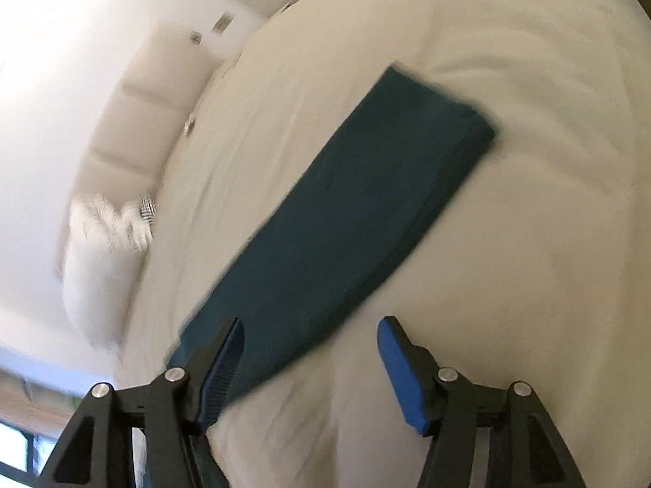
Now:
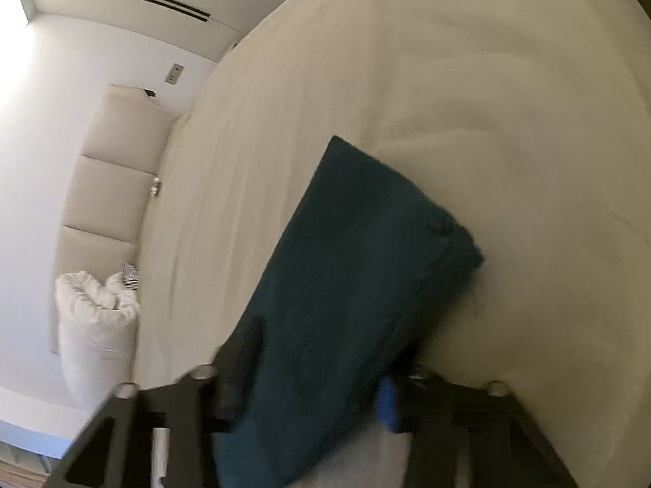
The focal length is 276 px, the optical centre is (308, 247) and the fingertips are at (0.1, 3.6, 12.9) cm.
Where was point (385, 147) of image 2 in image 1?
[431, 76]
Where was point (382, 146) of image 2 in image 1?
[429, 74]
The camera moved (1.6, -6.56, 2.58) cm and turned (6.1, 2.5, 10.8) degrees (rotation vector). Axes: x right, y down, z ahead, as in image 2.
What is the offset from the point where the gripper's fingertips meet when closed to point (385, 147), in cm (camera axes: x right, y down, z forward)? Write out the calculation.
Same point in image 1: (431, 76)
Lens distortion: too large to triangulate
Depth: about 15.5 cm
Right of the camera: about 4.7 cm
Down from the camera: about -6.1 cm
Offset = (right, down, depth) - fingertips = (4.7, -6.1, 15.5) - (0.1, 3.6, 12.9) = (4.6, -9.7, 2.6) cm
Would the fingertips close on that exact spot? no
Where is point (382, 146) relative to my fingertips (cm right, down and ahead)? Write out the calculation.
Same point in image 1: (429, 74)
Lens distortion: too large to triangulate
Depth: about 15.7 cm
Right of the camera: about 4.6 cm
Down from the camera: about -6.3 cm
Offset = (right, down, depth) - fingertips = (4.6, -6.3, 15.7) - (0.1, 3.6, 12.9) = (4.5, -9.9, 2.8) cm
Would the fingertips close on that exact spot? no
